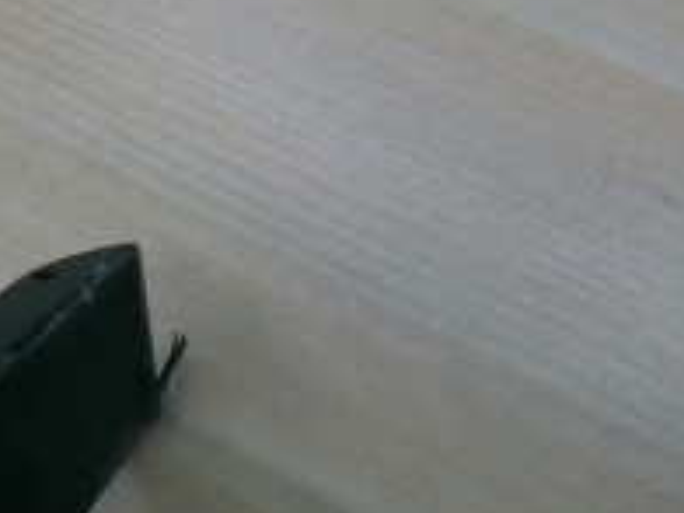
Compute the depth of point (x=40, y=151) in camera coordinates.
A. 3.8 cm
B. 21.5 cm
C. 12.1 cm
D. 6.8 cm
C
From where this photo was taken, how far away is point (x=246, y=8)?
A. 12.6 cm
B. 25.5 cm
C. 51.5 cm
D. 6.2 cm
A
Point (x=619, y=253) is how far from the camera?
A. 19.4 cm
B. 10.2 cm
B
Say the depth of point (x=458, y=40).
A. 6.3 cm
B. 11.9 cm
B
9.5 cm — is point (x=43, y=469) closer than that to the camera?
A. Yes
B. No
A
